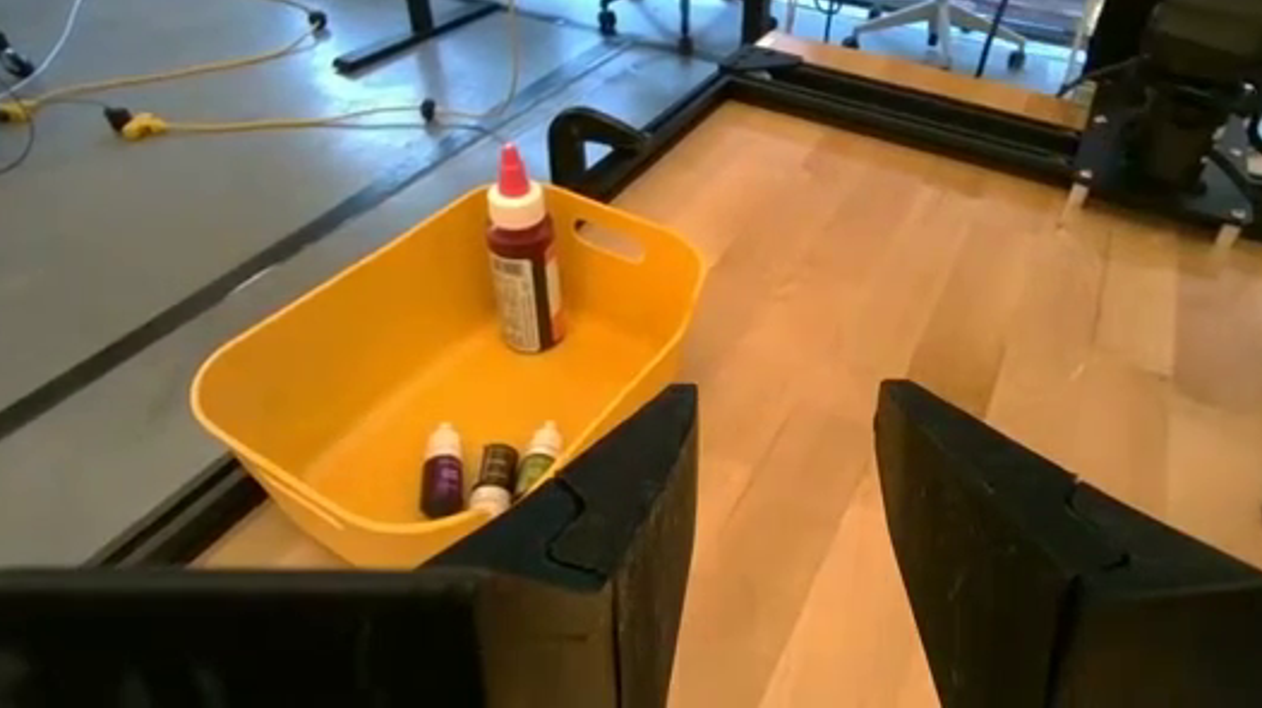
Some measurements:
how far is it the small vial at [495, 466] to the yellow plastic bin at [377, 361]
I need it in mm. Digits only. 88
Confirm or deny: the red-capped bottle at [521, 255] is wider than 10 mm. Yep.
